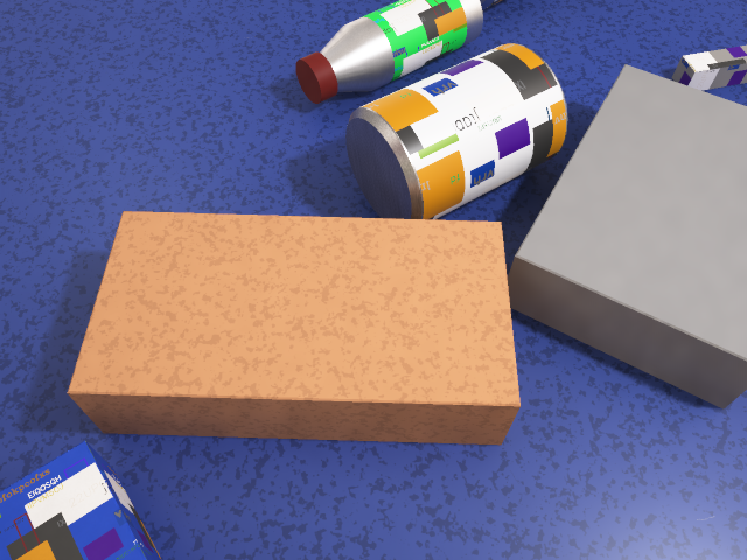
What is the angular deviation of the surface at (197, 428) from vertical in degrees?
roughly 0°
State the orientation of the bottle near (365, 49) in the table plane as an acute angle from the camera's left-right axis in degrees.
roughly 37°
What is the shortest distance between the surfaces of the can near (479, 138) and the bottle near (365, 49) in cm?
roughly 4.6 cm
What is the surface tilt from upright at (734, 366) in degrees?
roughly 0°
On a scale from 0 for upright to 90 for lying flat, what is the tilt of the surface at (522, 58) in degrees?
roughly 89°
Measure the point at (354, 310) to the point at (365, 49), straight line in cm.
roughly 20.1 cm
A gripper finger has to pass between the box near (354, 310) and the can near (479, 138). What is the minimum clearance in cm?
roughly 1.2 cm
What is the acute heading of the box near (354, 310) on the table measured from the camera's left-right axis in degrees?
roughly 1°
